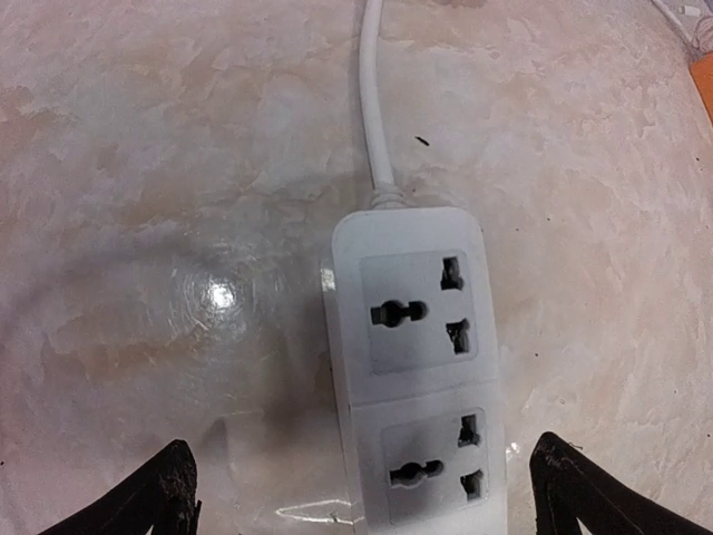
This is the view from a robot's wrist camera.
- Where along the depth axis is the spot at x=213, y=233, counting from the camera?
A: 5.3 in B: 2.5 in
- A
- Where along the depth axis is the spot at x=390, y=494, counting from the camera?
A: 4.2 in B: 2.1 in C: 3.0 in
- A
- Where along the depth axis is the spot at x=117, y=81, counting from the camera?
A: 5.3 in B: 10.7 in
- A
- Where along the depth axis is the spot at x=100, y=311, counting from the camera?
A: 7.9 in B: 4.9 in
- B
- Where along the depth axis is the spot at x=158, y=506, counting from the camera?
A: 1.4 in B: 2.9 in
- B
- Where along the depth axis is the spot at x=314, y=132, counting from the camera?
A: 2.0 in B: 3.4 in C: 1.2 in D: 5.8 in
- D
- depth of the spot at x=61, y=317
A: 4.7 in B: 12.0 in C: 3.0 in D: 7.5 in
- A
